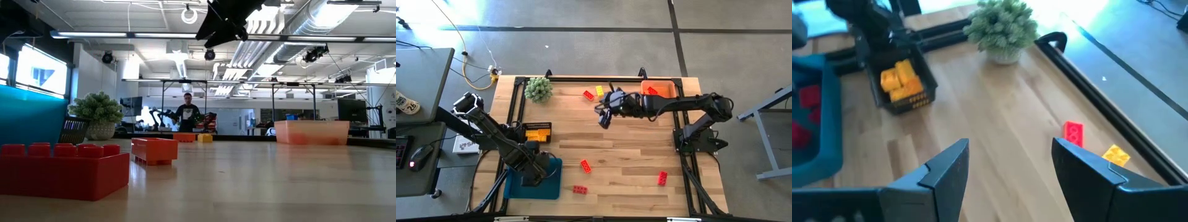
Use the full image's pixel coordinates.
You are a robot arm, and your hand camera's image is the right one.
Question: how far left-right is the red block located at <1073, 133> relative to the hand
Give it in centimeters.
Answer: Probably 13.2cm to the right.

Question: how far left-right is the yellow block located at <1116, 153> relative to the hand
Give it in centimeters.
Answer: Probably 19.8cm to the right.

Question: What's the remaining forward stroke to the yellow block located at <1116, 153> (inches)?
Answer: Around 7.9in forward.

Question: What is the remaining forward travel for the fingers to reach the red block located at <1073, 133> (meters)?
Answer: Around 0.232m forward.

